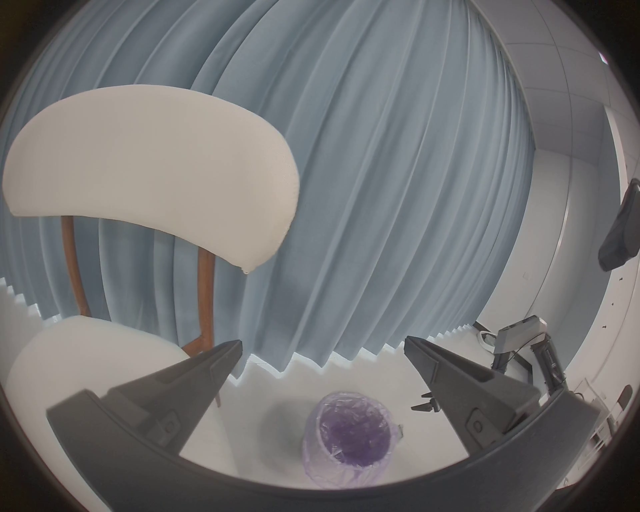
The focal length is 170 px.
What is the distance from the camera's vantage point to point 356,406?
0.412 metres

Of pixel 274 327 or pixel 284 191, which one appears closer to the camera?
pixel 284 191

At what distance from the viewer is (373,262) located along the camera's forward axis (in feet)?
1.896

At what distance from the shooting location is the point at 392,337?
3.305 ft

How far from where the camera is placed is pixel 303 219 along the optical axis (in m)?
0.491

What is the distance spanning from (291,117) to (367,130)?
211 mm

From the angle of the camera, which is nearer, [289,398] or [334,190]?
[334,190]

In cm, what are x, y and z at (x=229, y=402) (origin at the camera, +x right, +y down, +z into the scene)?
(-32.6, 52.7, 46.2)

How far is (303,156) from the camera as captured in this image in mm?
430

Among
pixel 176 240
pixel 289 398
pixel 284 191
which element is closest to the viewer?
pixel 284 191

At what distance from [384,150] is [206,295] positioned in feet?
2.082

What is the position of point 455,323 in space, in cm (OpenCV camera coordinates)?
(140.6, 69.5, 143.7)

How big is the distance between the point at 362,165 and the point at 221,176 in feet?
1.252

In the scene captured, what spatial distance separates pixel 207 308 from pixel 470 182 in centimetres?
116.6

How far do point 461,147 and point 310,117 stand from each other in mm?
739

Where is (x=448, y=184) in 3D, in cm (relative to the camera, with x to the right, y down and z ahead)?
(58.9, -33.1, 64.3)

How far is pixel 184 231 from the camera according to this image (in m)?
0.177

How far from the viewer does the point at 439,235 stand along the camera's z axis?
0.702m

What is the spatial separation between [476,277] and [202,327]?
5.913 feet

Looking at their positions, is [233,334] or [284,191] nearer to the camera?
[284,191]

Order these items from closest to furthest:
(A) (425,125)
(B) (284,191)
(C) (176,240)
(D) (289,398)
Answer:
(B) (284,191), (C) (176,240), (A) (425,125), (D) (289,398)

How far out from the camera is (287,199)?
0.440 ft

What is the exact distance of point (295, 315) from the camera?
566 mm
